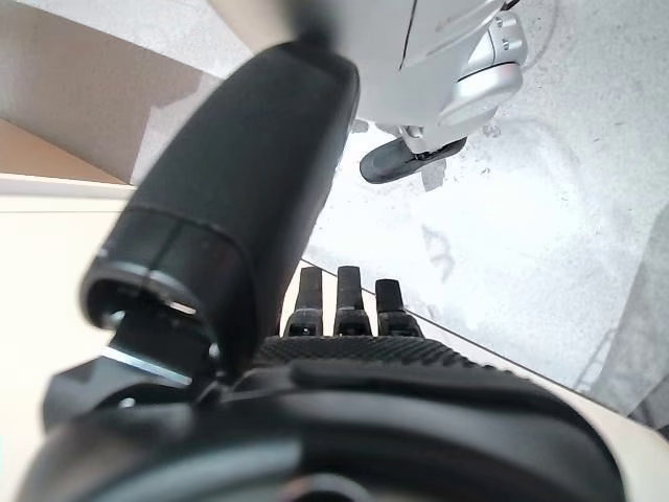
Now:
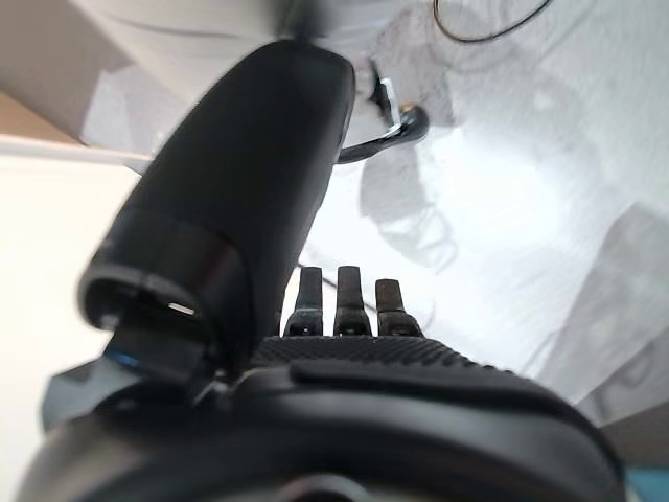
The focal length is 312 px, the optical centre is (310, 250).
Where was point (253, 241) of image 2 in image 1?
on the gripper
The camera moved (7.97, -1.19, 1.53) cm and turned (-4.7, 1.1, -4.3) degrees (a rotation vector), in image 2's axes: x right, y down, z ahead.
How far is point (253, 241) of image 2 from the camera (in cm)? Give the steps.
Same point in image 1: it moves with the camera, so can't triangulate
Depth ≈ 5.4 cm
